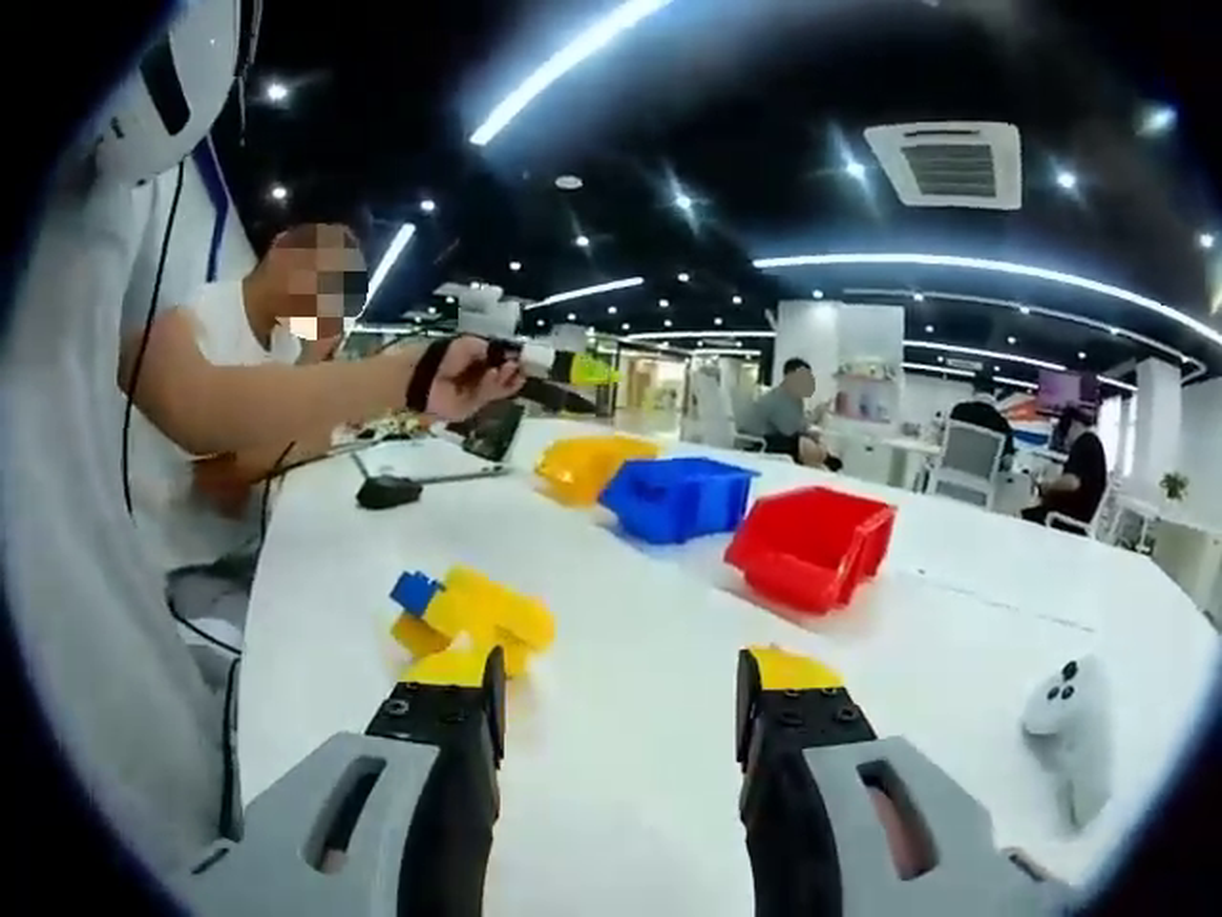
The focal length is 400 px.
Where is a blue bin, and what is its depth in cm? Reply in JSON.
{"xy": [669, 501], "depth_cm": 42.9}
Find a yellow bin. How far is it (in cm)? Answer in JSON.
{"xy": [579, 467], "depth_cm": 57.4}
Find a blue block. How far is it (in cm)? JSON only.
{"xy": [413, 591], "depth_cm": 19.1}
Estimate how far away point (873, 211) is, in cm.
223.4
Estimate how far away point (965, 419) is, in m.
1.787
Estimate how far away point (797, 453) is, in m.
2.650
